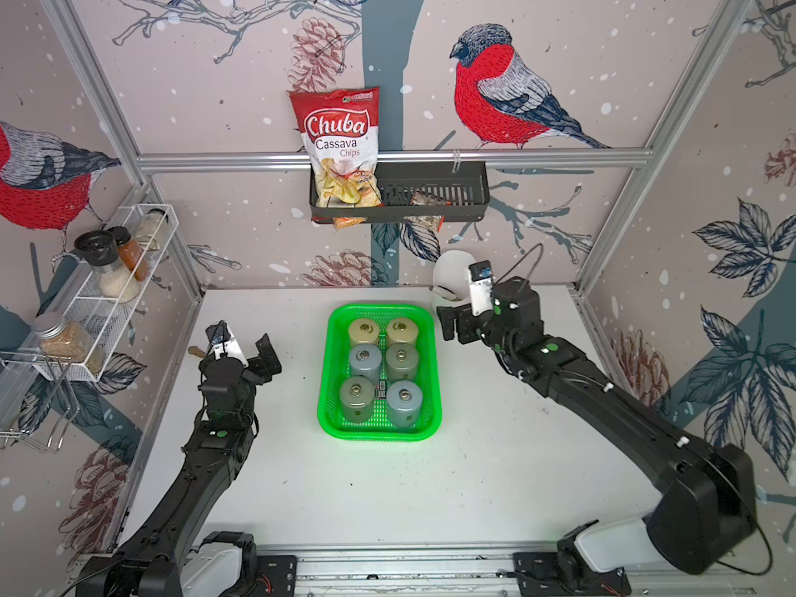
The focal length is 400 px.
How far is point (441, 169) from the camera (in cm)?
94.1
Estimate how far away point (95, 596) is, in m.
0.39
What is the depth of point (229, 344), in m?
0.70
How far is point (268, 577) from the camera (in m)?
0.74
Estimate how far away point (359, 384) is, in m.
0.91
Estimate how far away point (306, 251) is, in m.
1.19
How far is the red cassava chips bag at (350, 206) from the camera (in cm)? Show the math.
Edges: (318, 207), (382, 204)
Physical span ≈ 14.1 cm
Span in pixels = √((382 − 318)² + (207 − 204)²) = 64 px
Depth = focal length × physical span ÷ span in pixels = 400 × 14.1 ÷ 64 = 88.1 cm
